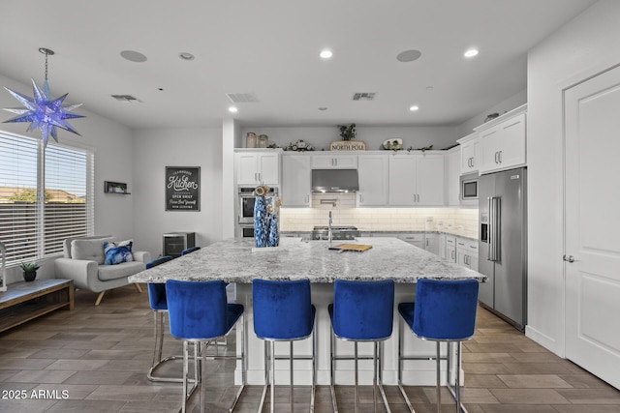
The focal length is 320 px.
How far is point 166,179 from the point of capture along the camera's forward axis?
639cm

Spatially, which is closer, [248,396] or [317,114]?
[248,396]

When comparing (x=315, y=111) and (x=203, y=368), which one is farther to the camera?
(x=315, y=111)

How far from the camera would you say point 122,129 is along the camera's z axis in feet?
20.1

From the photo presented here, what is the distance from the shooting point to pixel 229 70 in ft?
12.1

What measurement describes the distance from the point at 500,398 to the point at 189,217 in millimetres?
5736

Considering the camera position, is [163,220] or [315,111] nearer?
[315,111]

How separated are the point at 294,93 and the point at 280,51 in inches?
46.9

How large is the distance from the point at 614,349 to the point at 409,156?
424 cm

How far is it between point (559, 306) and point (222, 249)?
10.4 feet

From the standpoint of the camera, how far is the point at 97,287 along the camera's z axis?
4379 millimetres

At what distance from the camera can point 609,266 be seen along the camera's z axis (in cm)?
238

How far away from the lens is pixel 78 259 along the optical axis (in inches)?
179

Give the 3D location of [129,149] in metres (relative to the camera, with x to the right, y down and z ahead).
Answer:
(-3.65, -1.15, 6.36)

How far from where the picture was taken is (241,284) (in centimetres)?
251

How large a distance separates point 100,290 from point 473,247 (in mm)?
5333

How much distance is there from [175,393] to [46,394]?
954 mm

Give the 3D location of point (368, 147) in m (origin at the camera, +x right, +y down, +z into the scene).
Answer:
(1.18, -1.19, 6.35)

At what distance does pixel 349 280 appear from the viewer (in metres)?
1.87

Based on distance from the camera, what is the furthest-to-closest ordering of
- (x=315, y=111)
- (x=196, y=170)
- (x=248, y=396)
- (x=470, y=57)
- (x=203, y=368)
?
(x=196, y=170) → (x=315, y=111) → (x=470, y=57) → (x=248, y=396) → (x=203, y=368)

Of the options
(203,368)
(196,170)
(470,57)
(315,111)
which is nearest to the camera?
(203,368)

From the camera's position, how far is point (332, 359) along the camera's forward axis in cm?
239

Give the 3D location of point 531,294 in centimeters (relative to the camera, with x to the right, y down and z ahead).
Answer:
(226, 90, 322)
